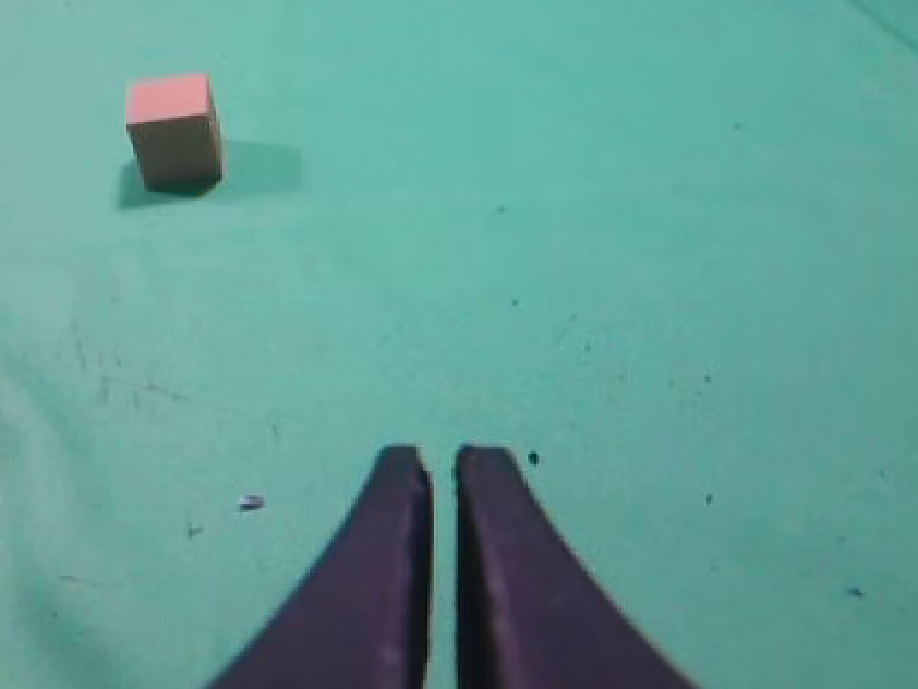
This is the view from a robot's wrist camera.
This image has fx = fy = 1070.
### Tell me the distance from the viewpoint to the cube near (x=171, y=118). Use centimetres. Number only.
39.4

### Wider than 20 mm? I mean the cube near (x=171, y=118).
Yes.

